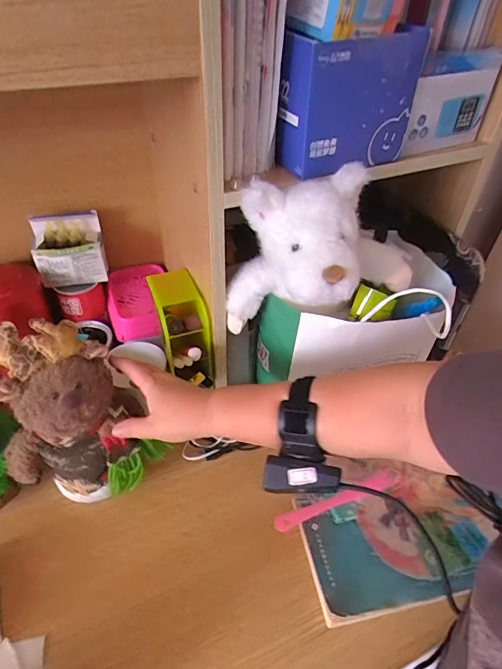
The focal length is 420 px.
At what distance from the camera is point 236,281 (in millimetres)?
478

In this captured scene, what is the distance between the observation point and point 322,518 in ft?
1.636

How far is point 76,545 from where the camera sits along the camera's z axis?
48.9cm

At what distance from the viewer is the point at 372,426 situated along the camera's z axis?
14.45 inches

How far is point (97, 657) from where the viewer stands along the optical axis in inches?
16.27

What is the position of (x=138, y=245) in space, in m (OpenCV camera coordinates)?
(-0.177, -0.140, 0.669)

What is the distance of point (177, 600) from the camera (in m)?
0.451

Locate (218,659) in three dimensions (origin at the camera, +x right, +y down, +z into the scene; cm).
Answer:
(-3.2, 31.9, 41.6)

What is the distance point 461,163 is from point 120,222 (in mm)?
467

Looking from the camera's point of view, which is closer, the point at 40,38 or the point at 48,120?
the point at 40,38

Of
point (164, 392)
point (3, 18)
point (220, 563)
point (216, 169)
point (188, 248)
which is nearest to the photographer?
point (3, 18)

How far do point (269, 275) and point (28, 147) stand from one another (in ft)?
1.167

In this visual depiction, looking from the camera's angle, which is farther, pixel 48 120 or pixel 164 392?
pixel 48 120

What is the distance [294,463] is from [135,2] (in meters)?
0.377

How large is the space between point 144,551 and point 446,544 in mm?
342

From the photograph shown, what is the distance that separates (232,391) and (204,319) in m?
0.127

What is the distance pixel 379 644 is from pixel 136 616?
247 mm

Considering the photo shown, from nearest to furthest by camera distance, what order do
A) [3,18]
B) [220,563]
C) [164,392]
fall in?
[3,18]
[164,392]
[220,563]

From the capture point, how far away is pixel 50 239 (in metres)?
0.573

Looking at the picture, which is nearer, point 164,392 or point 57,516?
point 164,392

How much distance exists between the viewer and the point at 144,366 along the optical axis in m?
0.458

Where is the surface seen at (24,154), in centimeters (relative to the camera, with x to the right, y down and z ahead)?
(-28.9, -22.9, 54.0)

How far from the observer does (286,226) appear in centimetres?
38.9
